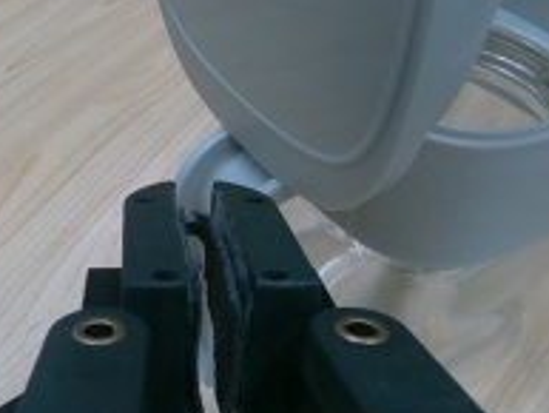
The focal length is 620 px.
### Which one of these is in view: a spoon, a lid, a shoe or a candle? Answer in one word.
lid

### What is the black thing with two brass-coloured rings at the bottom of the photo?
a robot gripper

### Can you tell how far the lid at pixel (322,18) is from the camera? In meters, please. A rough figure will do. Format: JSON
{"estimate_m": 0.10}

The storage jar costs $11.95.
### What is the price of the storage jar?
The storage jar costs $11.95.

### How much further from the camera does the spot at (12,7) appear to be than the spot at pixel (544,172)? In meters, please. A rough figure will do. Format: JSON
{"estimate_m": 0.22}

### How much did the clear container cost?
The photo can't tell

